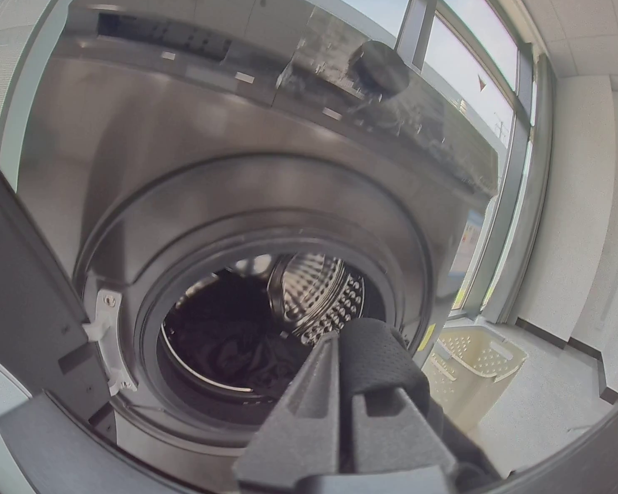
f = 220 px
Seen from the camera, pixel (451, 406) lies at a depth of 45.1 cm.
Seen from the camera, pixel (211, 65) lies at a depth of 11.7 cm.
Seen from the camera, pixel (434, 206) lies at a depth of 23.1 cm.
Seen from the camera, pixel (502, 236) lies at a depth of 140.6 cm.
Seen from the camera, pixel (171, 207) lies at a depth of 14.9 cm.
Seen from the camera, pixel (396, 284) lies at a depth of 25.9 cm.
